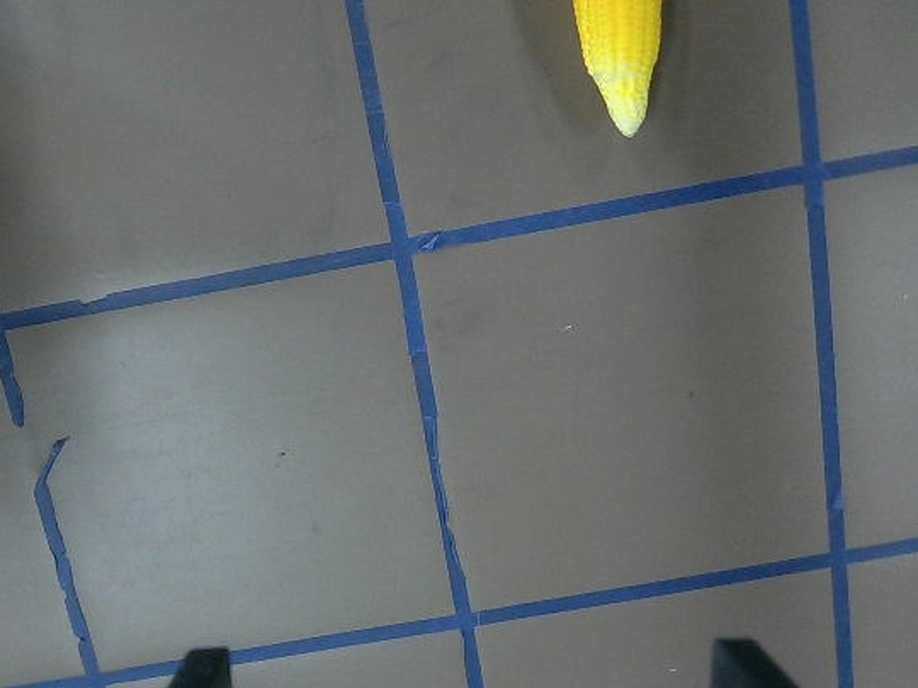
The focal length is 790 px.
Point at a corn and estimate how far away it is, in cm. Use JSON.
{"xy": [617, 0], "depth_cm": 38.4}
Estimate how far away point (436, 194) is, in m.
0.44
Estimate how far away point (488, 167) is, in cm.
44.1
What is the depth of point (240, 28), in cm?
42.6
